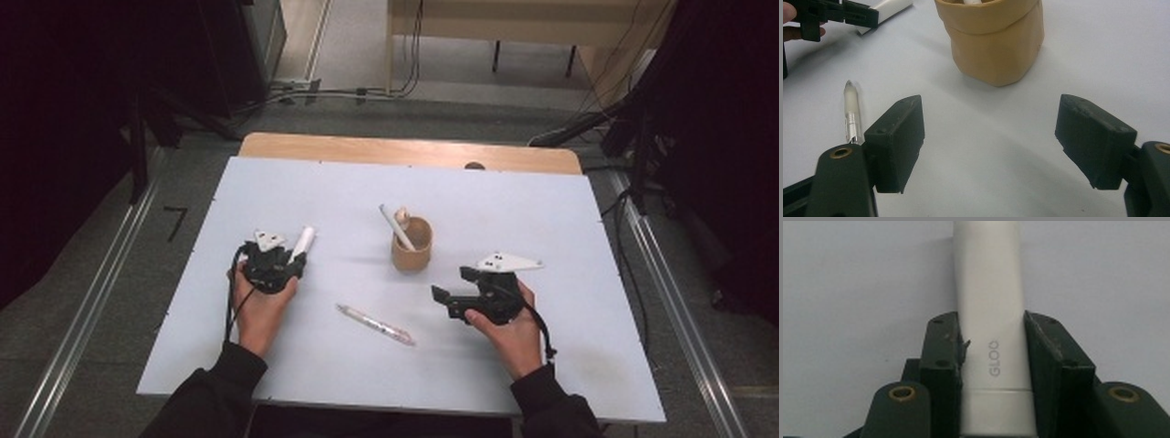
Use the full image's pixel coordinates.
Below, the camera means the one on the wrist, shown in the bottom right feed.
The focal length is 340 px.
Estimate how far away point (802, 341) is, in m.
0.113
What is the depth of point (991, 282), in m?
0.091
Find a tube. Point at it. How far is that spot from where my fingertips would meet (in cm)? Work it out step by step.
Where the fingertips would meet: at (986, 342), depth ≈ 11.2 cm
Tube: at (991, 306), depth ≈ 8.9 cm
Forward = object depth − fingertip depth = 8.9 − 11.2 = -2.3 cm
Right of the fingertips ≈ -0.1 cm
Down from the fingertips ≈ -1.0 cm
Distance = √(forward² + right² + down²) = √((-2.3)² + (-0.1)² + (-1.0)²) = 2.5 cm
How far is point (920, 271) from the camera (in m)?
0.133
